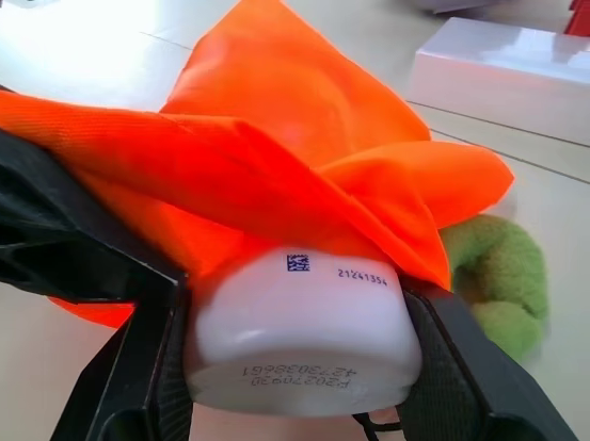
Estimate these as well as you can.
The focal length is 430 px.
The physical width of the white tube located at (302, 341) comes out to 40 mm.
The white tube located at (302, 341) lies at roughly 67 mm from the camera.
